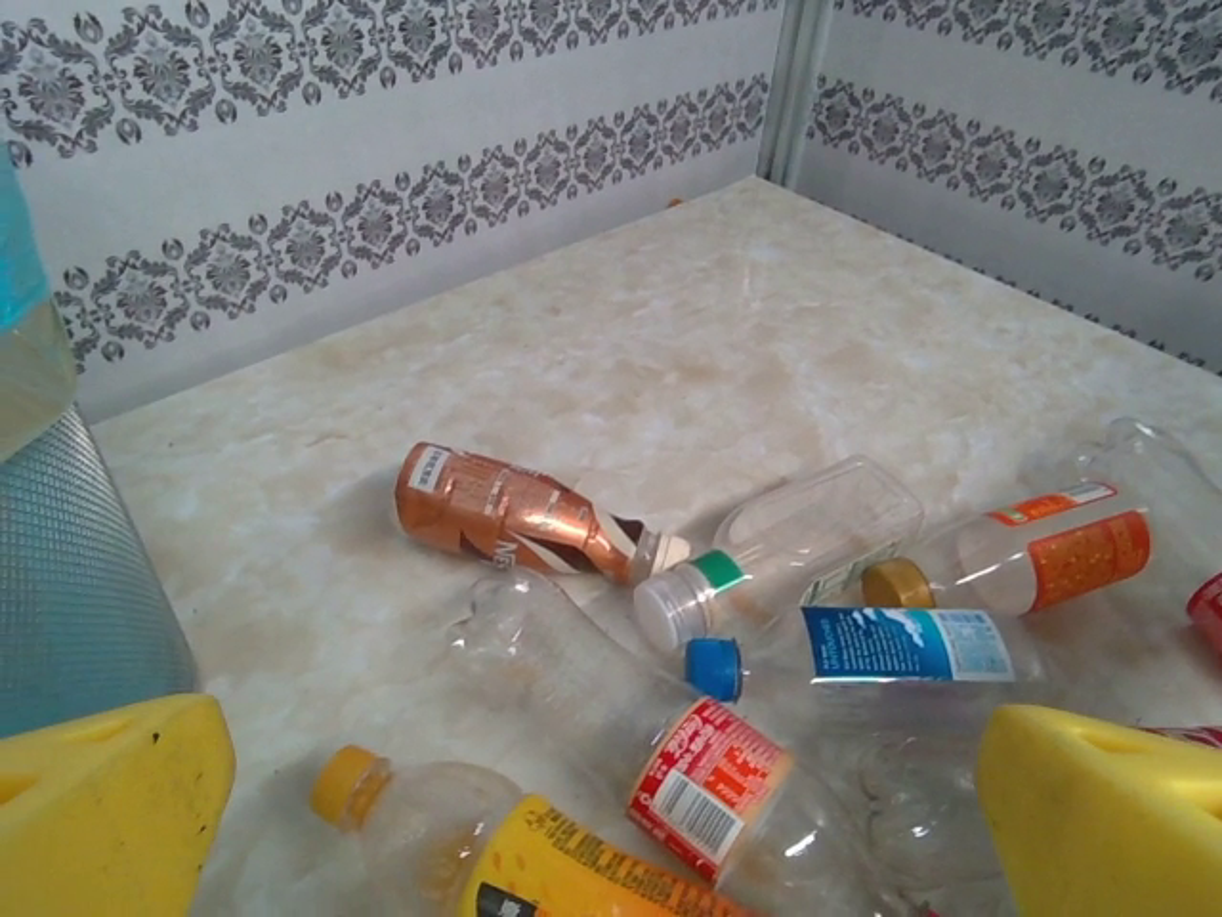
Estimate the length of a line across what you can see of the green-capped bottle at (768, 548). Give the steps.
Actual size ~ 5.9 cm
Opposite edges: (738, 507), (801, 595)
Size in pixels = sqrt((801 - 738)**2 + (595 - 507)**2) = 108 px
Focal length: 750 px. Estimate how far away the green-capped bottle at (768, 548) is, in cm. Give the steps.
Distance from the camera = focal length * actual size / size in pixels = 750 * 5.9 / 108 = 41.0 cm
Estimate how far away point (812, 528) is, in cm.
39.4
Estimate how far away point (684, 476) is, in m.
0.500
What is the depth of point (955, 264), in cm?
73.2
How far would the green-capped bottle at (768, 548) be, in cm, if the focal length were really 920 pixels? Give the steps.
Distance from the camera = focal length * actual size / size in pixels = 920 * 5.9 / 108 = 50.3 cm
